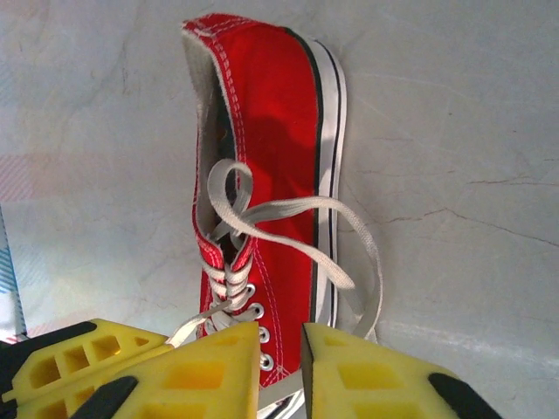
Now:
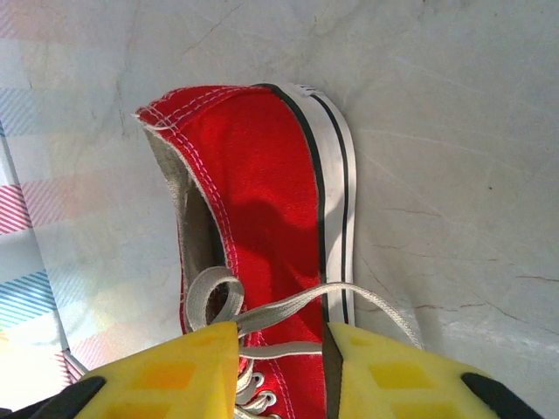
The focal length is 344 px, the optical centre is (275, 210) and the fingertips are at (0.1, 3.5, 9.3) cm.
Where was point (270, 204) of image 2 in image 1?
[279, 119]
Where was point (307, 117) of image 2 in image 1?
[313, 52]
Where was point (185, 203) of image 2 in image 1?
[206, 115]
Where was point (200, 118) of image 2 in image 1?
[233, 35]
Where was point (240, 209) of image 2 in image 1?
[254, 121]
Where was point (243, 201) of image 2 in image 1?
[257, 115]
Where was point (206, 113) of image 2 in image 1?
[238, 33]
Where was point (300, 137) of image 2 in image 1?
[307, 66]
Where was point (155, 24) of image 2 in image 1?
out of view
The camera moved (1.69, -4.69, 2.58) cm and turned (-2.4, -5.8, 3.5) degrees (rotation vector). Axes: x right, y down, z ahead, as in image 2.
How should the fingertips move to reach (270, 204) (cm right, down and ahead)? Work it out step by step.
In image 1: (279, 119)
Lens distortion: small
With the camera's turn undone = (279, 119) rotated by (2.4, 5.8, -3.5) degrees = (308, 102)
Parallax in y = 102 − 204 = -102 px
Pixels from centre = 102 − 210 = -108 px
Depth = (focal length × move down − pixels from centre × move ahead) ÷ parallax = (344 × (-4.69) − (-108) × 2.58) ÷ (-102) = (-1613.36 − (-278.64)) ÷ (-102) = -1334.72 ÷ (-102) = 13.1 cm
Right of the camera = (x − centre x) × depth ÷ focal length = (270 − 275) × 13.1 ÷ 344 = -0.2 cm
Down from the camera = (y − centre y) × depth ÷ focal length = (204 − 210) × 13.1 ÷ 344 = -0.2 cm
Offset = (right, down, depth) − fingertips = (-0.2, -0.2, 13.1) − (0.1, 3.5, 9.3) = (-0.3, -3.7, 3.8) cm
Between the fingers? no
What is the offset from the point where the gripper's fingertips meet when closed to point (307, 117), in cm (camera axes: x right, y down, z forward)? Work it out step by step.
In image 1: (313, 52)
Lens distortion: small
With the camera's turn undone = (313, 52) rotated by (2.4, 5.8, -3.5) degrees = (339, 28)
Parallax in y = 28 − 117 = -89 px
Pixels from centre = 28 − 210 = -182 px
Depth = (focal length × move down − pixels from centre × move ahead) ÷ parallax = (344 × (-4.69) − (-182) × 2.58) ÷ (-89) = (-1613.36 − (-469.56)) ÷ (-89) = -1143.8 ÷ (-89) = 12.9 cm
Right of the camera = (x − centre x) × depth ÷ focal length = (307 − 275) × 12.9 ÷ 344 = 1.2 cm
Down from the camera = (y − centre y) × depth ÷ focal length = (117 − 210) × 12.9 ÷ 344 = -3.5 cm
Offset = (right, down, depth) − fingertips = (1.2, -3.5, 12.9) − (0.1, 3.5, 9.3) = (1.1, -7.0, 3.6) cm
Between the fingers? no
